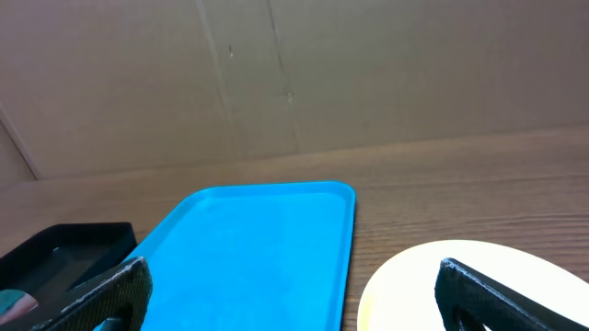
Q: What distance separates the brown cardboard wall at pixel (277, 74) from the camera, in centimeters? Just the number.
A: 59.4
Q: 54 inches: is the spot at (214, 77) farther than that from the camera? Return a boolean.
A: False
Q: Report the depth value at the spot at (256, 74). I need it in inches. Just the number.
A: 23.8
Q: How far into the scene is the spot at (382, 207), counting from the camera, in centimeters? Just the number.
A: 41.9
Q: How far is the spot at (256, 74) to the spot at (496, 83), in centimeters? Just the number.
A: 44.0
